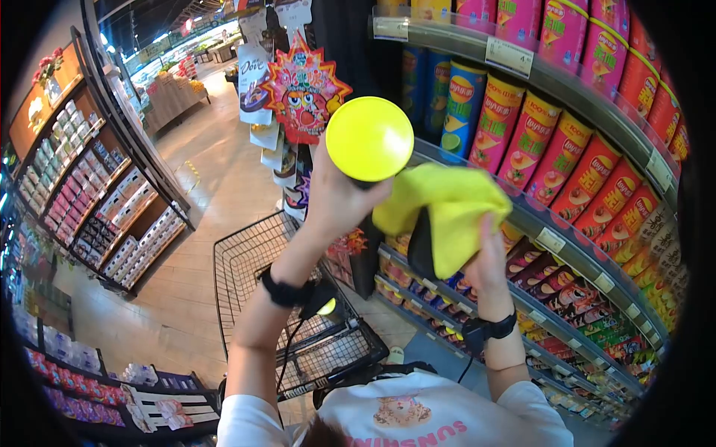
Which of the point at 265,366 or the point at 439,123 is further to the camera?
the point at 439,123

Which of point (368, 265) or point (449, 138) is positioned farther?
point (368, 265)

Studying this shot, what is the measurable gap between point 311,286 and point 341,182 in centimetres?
15.5

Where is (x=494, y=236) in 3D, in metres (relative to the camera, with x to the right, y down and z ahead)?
(0.190, 0.030, 0.249)

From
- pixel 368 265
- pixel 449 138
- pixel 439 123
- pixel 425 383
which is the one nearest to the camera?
pixel 425 383

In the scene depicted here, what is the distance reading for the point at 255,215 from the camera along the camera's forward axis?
1.94 m

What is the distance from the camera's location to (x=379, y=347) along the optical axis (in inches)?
17.64

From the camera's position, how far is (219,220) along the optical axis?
1.88 metres

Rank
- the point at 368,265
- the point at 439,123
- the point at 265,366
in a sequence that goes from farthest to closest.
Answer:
the point at 368,265, the point at 439,123, the point at 265,366

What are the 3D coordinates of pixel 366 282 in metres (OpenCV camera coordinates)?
(0.102, 0.362, 1.150)

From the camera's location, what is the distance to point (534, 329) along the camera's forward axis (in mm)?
538

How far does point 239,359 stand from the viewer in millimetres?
239

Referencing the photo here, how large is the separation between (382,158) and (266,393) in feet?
1.01

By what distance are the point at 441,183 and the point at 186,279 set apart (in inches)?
81.33

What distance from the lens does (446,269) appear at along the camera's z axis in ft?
0.98

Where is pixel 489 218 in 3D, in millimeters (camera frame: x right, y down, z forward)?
(174, 7, 241)

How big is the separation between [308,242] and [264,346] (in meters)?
0.16

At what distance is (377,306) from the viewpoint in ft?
4.68

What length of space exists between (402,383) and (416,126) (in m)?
0.57

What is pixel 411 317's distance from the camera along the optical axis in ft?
4.09

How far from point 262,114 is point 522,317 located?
3.277 ft

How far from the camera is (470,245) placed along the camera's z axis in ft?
0.89

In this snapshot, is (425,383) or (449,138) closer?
(425,383)
